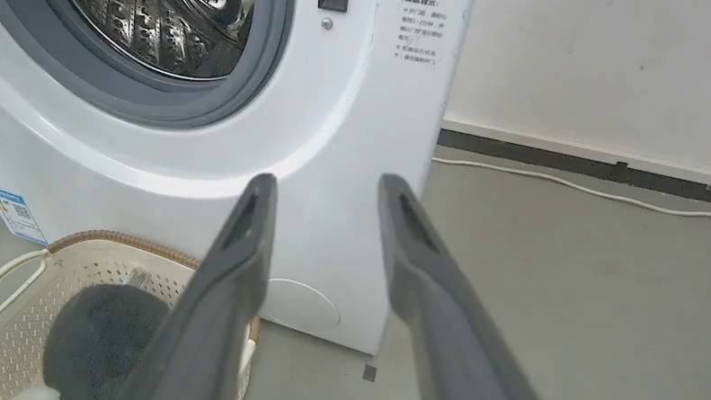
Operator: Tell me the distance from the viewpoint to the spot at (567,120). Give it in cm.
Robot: 89.3 centimetres
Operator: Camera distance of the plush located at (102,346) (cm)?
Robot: 47.5 centimetres
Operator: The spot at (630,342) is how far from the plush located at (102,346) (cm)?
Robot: 72.2 centimetres
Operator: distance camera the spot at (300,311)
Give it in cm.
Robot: 57.8 centimetres
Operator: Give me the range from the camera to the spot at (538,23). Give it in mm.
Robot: 789 millimetres
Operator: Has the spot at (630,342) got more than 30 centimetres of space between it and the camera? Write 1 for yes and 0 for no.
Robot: 1
